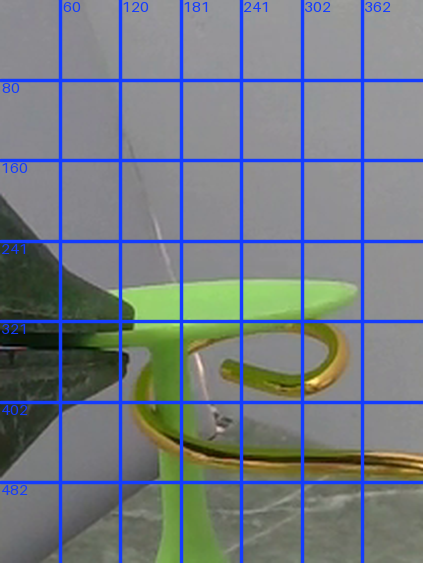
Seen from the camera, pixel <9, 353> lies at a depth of 0.09 m.
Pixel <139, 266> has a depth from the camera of 0.61 m.
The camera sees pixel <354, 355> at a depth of 0.52 m.
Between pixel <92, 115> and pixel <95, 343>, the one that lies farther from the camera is pixel <92, 115>.
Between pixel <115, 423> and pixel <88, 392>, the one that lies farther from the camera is pixel <115, 423>.
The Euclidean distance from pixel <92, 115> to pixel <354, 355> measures 0.24 m.
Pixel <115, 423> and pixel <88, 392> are 0.50 m apart.
